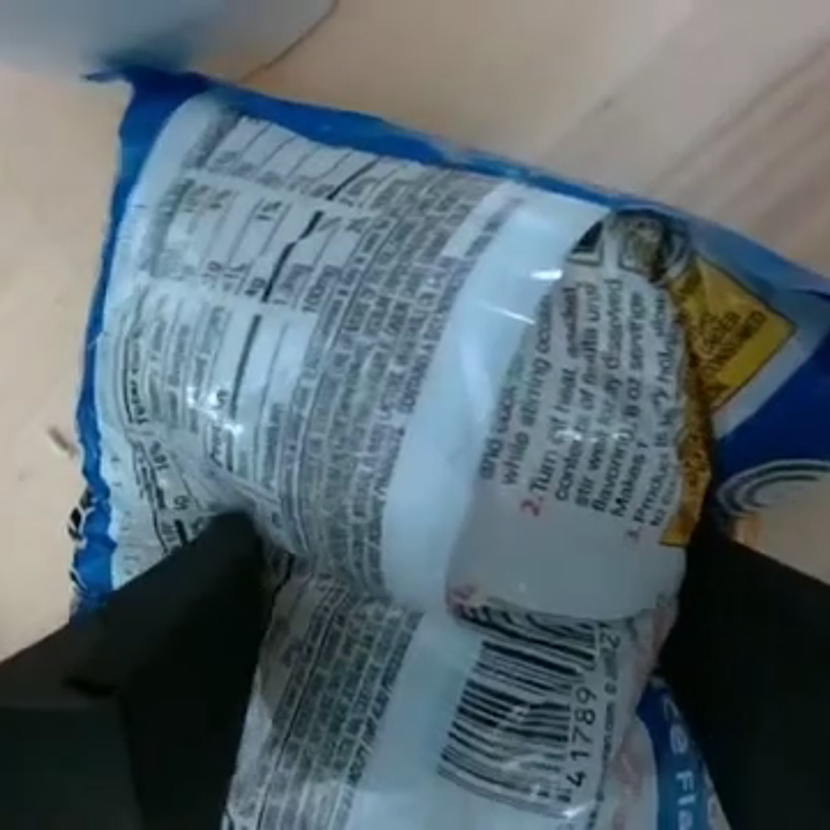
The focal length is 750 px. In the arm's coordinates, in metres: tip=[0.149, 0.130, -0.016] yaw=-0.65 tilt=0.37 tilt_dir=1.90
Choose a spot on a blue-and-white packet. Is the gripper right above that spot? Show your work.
Blue-and-white packet: at (429, 483)
Spot straight below the gripper: (459, 551)
Offset right in the image: about 0.004 m
Offset up in the image: about 0.017 m
Image right, in the arm's axes = (cos(yaw), sin(yaw)) = (cos(-0.65), sin(-0.65)) = (0.796, -0.605)
Image up, in the arm's axes = (-sin(yaw), cos(yaw)) = (0.605, 0.796)
Move = offset right * image right + offset up * image up = 0.004 * (0.796, -0.605) + 0.017 * (0.605, 0.796) = (0.013, 0.011) m
Target = tip + move = (0.149, 0.130) + (0.013, 0.011) = (0.162, 0.141) m
Distance to move = sqrt(0.013^2 + 0.011^2) = 0.017 m
Lined up (within 0.02 m)? 0.017 < 0.02, so yes
